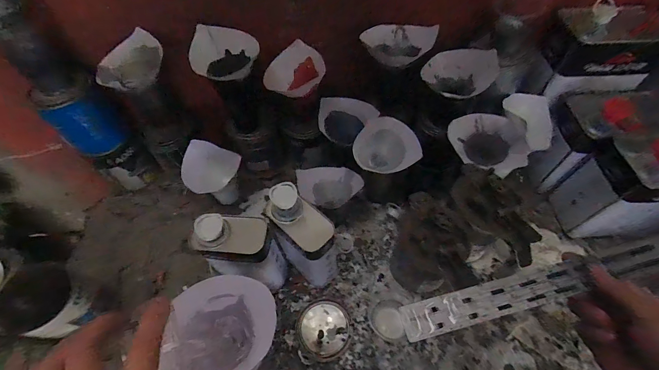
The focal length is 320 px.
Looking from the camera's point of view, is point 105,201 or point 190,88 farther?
point 105,201

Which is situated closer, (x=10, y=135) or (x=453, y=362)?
(x=453, y=362)

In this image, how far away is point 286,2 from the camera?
59.6cm

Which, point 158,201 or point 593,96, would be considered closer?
point 593,96

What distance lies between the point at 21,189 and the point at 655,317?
128.7 cm

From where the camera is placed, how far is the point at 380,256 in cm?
62.9

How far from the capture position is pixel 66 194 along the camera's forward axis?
95.0 cm

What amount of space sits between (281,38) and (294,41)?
0.112 feet

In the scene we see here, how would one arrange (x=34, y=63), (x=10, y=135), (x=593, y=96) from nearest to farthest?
1. (x=34, y=63)
2. (x=593, y=96)
3. (x=10, y=135)

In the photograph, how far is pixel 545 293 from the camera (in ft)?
1.020

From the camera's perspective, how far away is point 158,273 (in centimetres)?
61.9

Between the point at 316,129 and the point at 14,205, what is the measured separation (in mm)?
877

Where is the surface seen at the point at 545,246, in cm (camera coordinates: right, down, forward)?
(40.5, 11.6, 59.7)

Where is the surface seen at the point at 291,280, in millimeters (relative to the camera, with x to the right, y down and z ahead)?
(-72, 182, 610)

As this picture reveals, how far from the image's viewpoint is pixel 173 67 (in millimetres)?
625

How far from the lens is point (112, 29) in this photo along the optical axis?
0.539m

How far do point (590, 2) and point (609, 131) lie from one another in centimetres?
22.9

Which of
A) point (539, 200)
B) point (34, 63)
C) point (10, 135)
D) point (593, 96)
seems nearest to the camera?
point (34, 63)

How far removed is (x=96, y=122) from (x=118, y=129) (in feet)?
0.128

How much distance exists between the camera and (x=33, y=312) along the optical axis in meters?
0.497

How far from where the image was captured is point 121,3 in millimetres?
527

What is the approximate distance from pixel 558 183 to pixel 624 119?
151 mm

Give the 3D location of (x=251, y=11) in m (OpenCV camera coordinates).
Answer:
(-0.147, -0.327, 0.601)
